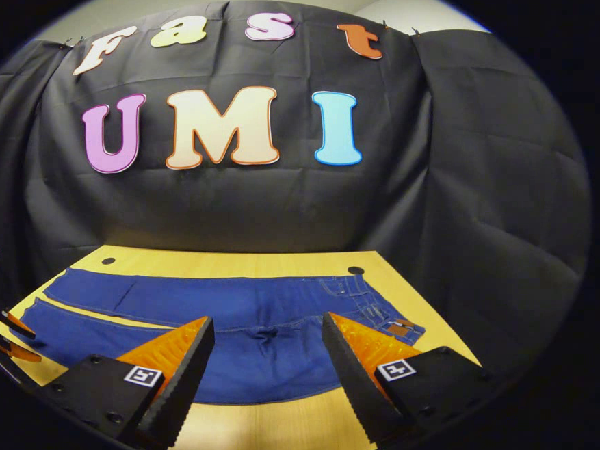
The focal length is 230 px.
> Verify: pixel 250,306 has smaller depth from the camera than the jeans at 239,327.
no
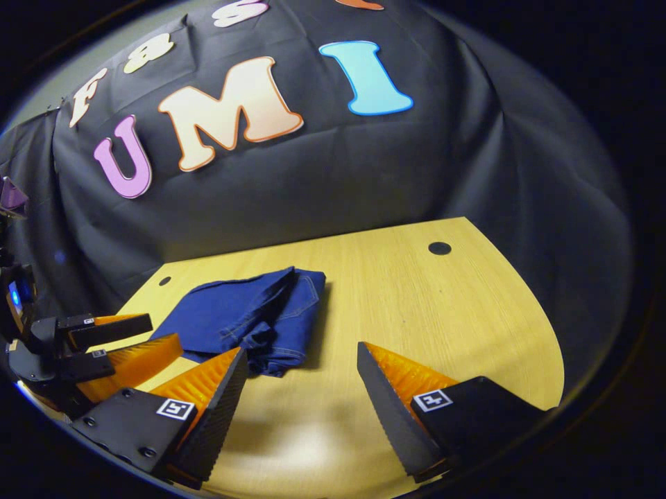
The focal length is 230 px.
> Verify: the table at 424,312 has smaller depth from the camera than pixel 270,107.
yes
